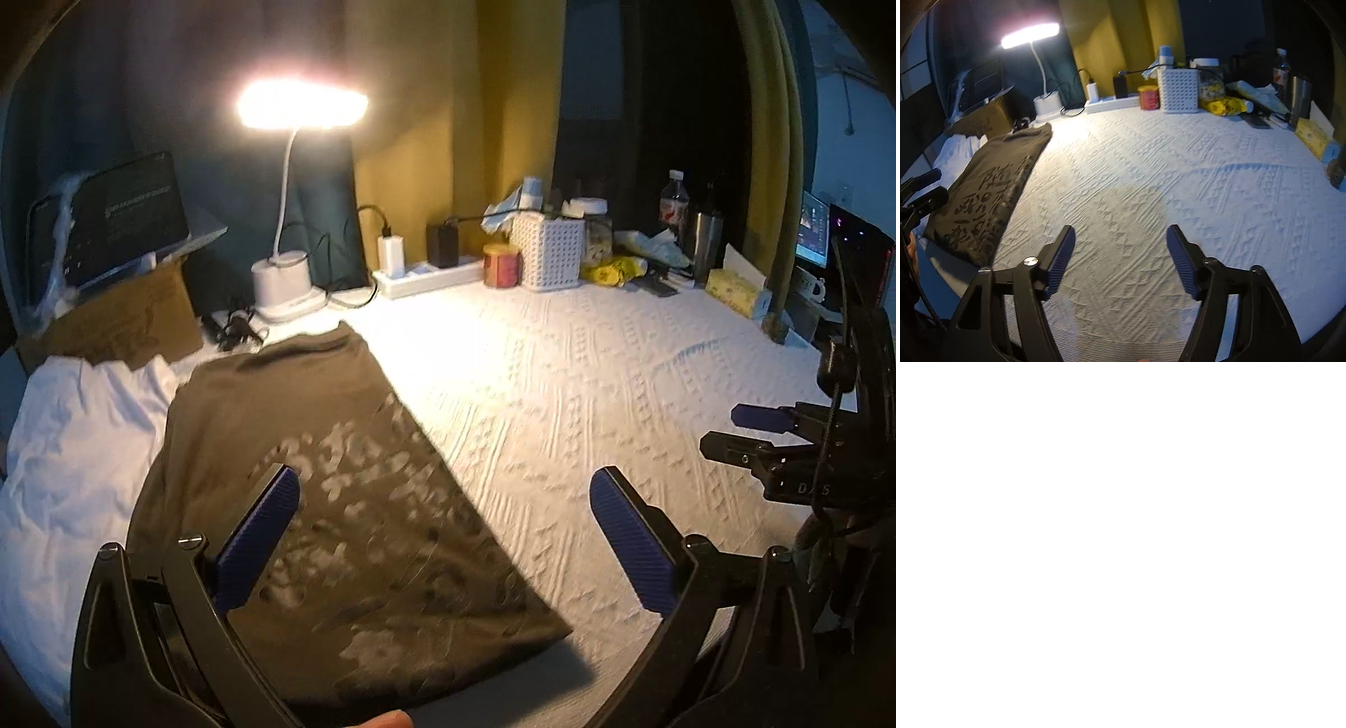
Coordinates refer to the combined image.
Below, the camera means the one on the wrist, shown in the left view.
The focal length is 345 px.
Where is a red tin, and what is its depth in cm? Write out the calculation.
Position in the image: (501, 266)
Endpoints: (483, 266), (519, 266)
Apparent size = 519 - 483 = 36 px
Physical size ≈ 5.7 cm
Distance = focal length * physical size / apparent size = 345 * 5.7 / 36 = 54.6 cm
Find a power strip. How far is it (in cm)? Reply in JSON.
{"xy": [426, 279], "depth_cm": 51.2}
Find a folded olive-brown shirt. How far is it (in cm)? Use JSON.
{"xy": [337, 493], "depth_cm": 20.9}
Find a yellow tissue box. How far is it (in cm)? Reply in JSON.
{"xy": [734, 291], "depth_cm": 45.7}
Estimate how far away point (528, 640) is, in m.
0.127
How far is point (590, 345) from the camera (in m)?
0.387
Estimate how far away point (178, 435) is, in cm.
21.0
